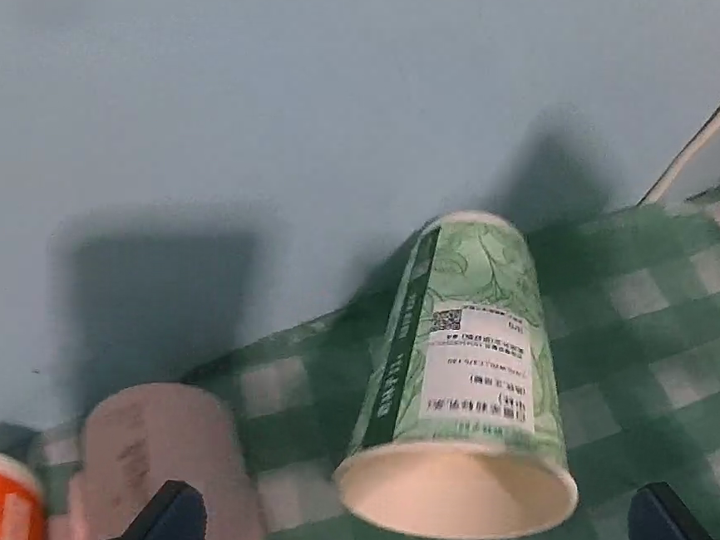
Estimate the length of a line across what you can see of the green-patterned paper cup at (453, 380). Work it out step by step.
Physical size ≈ 7.0 cm
Opposite edges: (365, 397), (551, 362)
Size in the image = √((551 - 365)² + (397 - 362)²) = 189 px
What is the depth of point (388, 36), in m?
0.174
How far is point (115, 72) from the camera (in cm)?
13.9
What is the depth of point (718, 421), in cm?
23.9
